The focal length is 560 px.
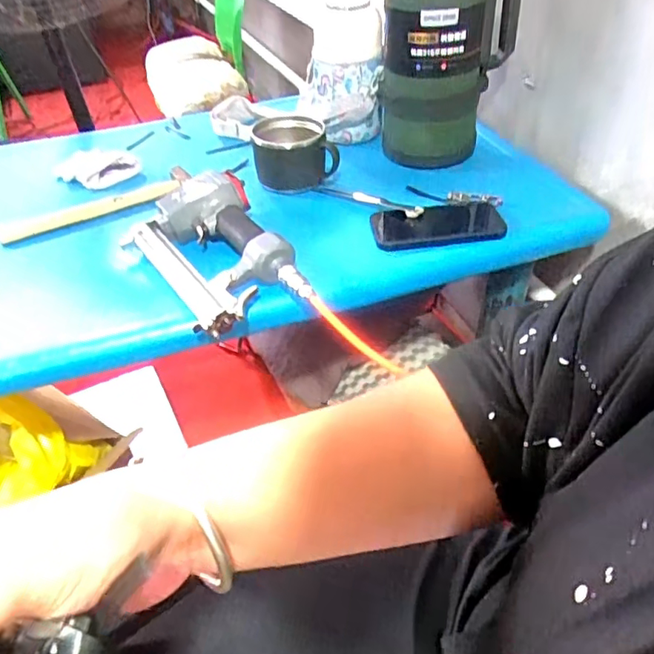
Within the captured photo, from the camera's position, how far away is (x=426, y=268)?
68.3cm

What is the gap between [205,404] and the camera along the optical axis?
4.103ft

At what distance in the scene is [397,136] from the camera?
2.809 feet

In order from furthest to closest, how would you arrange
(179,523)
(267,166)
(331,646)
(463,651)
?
(267,166) > (331,646) > (463,651) > (179,523)

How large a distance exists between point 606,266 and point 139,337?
0.482 meters

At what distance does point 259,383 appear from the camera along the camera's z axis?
1.268 m

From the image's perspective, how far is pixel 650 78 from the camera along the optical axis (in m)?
0.801

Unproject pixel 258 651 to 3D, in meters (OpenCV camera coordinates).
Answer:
(-0.042, 0.198, 0.340)

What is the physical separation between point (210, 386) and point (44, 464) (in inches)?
18.68

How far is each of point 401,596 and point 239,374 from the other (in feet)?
3.043

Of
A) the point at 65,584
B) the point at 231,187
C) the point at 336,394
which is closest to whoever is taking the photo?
the point at 65,584

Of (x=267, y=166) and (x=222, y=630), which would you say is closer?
(x=222, y=630)

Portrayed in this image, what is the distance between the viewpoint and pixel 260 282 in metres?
0.636

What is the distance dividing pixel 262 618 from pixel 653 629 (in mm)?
246

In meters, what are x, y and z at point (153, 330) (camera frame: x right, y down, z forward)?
(-0.187, 0.004, 0.602)

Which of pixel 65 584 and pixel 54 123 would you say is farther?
pixel 54 123

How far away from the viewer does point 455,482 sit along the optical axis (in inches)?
10.90

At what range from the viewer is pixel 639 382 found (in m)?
0.214

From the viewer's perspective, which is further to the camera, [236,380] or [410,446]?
[236,380]

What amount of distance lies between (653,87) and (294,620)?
86.9 centimetres

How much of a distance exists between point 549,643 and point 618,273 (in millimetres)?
151

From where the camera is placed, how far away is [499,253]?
706mm

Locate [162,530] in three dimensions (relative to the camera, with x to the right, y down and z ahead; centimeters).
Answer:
(-6.1, 7.6, 20.8)
